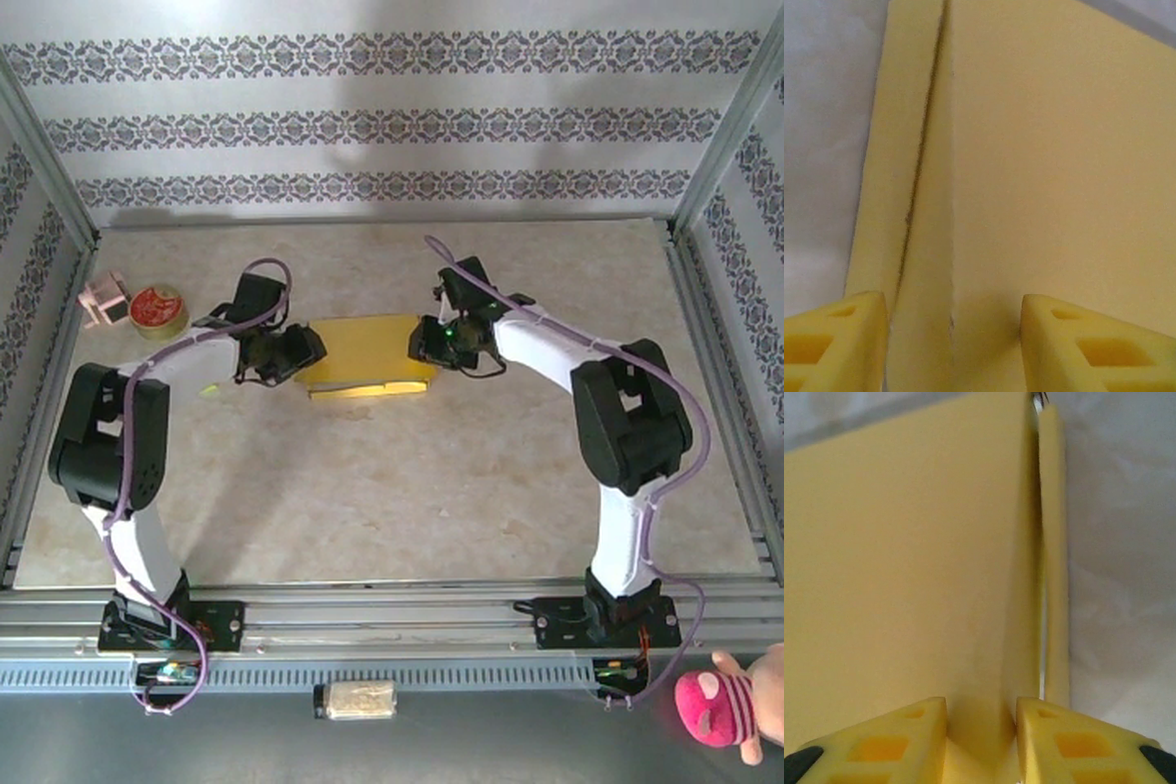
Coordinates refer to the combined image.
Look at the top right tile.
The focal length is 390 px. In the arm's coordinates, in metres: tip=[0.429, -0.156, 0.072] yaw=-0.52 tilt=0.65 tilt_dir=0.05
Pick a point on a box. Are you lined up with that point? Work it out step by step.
Box: pixel (1086, 157)
Where the gripper would land if lowered vertically: (953, 312)
Error right in the picture ≈ 0.056 m
Error up in the picture ≈ 0.035 m
Picture right, in the arm's axes = (cos(yaw), sin(yaw)) = (cos(-0.52), sin(-0.52)) = (0.868, -0.497)
Picture up, in the arm's axes = (-sin(yaw), cos(yaw)) = (0.497, 0.868)
Move = error right × picture right + error up × picture up = 0.056 × (0.868, -0.497) + 0.035 × (0.497, 0.868) = (0.066, 0.003) m
Target = tip + move = (0.429, -0.156) + (0.066, 0.003) = (0.495, -0.153) m
Length of the move = √(0.066² + 0.003²) = 0.066 m
Lined up (within 0.02 m)? 0.066 ≥ 0.02, so no
